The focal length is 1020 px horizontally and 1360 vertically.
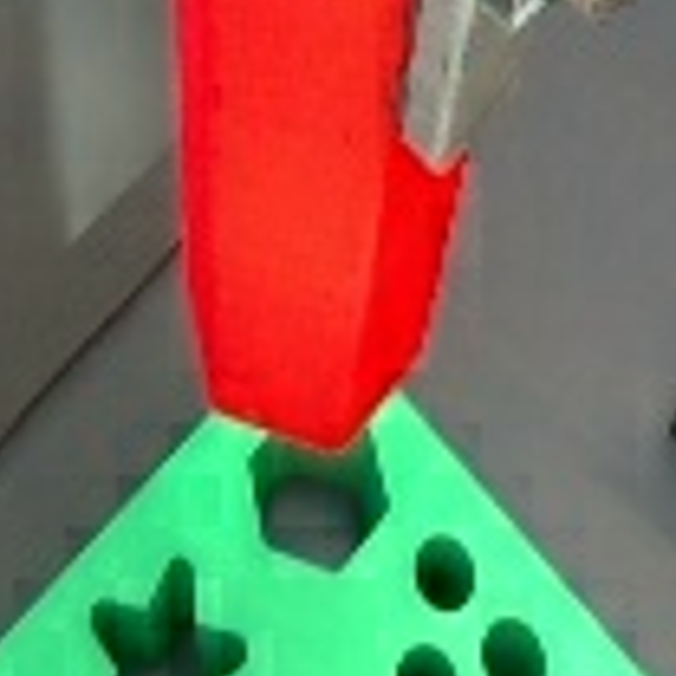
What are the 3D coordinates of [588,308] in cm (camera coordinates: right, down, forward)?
(11.6, -1.1, 48.9)

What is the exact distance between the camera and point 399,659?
367 mm

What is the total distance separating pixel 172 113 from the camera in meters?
0.469

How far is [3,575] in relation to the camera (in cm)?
41.9

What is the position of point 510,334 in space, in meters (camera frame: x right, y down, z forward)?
(0.078, -0.002, 0.481)

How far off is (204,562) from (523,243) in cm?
20.9

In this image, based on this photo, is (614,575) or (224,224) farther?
(614,575)

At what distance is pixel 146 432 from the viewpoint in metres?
0.448

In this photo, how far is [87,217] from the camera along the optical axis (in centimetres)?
44.8

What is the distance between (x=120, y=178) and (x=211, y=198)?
32.0 centimetres

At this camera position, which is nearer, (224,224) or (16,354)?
(224,224)

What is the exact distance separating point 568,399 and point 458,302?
0.194ft

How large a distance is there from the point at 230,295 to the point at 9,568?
29.3 centimetres

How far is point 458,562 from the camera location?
1.288ft

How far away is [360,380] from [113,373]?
11.97 inches

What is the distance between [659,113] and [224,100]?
449 millimetres

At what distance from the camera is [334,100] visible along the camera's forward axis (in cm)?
13.0

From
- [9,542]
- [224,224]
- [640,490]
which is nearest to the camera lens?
[224,224]

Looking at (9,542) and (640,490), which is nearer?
(9,542)

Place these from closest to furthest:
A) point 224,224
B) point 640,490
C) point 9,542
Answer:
1. point 224,224
2. point 9,542
3. point 640,490

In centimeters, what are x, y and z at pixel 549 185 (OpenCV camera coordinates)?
(10.5, -5.8, 51.7)

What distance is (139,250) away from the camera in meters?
0.466

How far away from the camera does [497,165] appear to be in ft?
1.701
